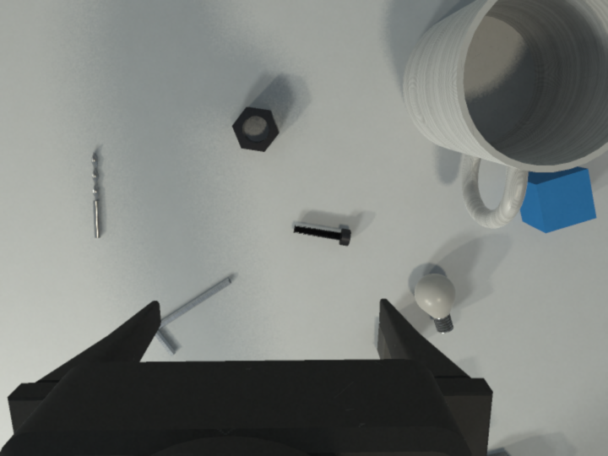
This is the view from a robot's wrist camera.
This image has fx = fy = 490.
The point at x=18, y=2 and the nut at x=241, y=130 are 154 millimetres apart.
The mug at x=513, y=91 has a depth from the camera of 310 millimetres.
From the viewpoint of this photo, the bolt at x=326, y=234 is 327 millimetres away.
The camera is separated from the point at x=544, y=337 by 357 millimetres.
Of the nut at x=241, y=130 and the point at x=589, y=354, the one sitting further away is the point at x=589, y=354.
